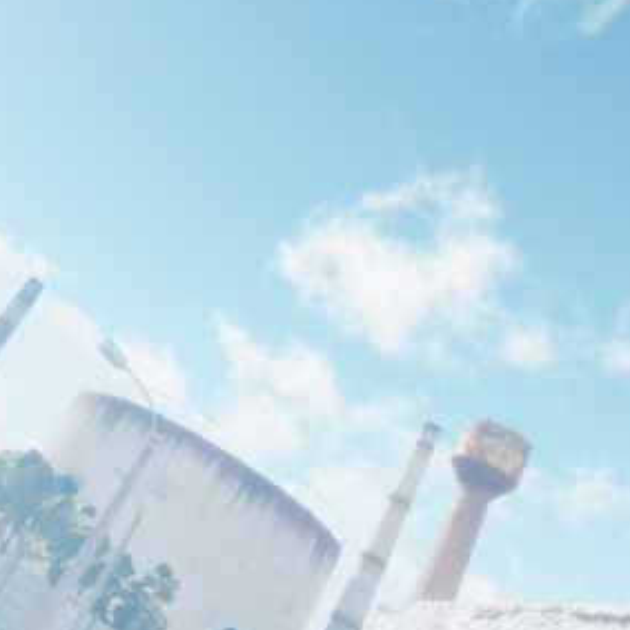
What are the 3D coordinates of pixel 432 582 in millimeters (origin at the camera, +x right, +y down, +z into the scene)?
(11279, 28163, 80778)

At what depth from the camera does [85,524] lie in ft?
154

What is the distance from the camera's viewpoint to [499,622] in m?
9.88

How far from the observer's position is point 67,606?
135ft

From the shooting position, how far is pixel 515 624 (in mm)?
9510

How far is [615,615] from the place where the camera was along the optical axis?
792 centimetres

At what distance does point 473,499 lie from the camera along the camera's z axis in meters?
85.3

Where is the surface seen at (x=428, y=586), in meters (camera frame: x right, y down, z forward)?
(10.80, 28.59, 80.56)

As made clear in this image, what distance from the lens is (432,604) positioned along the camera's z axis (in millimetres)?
12067

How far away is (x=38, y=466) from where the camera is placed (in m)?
43.3

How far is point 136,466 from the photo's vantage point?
52.9ft

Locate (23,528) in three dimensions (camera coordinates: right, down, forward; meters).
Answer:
(-18.50, 13.50, 42.45)
